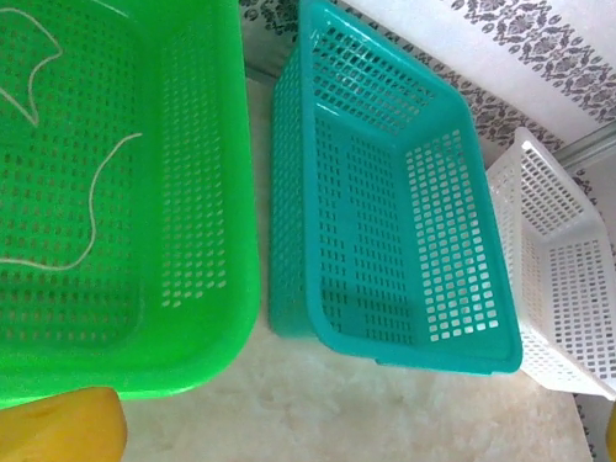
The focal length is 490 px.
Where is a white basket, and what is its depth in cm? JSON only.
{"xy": [555, 237], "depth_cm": 83.3}
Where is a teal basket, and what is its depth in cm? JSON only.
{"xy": [387, 259], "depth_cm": 54.9}
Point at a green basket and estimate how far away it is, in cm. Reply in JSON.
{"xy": [157, 308], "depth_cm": 34.1}
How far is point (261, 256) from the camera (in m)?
0.436
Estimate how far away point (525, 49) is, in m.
0.610
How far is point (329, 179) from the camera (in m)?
0.534
